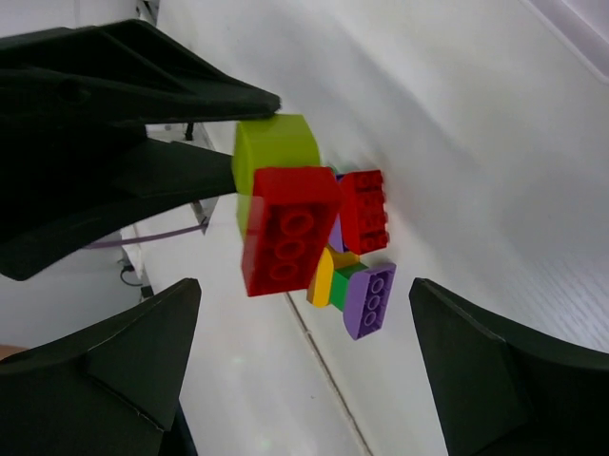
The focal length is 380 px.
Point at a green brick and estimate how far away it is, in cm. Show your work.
Position in the image: (341, 275)
Edges: (331, 303), (353, 265)
Size in the image = sqrt((353 - 331)^2 + (303 - 265)^2) = 44 px
Physical size ≈ 3.8 cm
Distance from the camera = focal length * physical size / size in the image = 380 * 3.8 / 44 = 32.8 cm
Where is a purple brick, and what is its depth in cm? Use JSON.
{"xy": [368, 290], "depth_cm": 29.8}
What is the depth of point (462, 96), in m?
0.234
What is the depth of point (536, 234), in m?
0.213
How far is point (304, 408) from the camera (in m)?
0.434
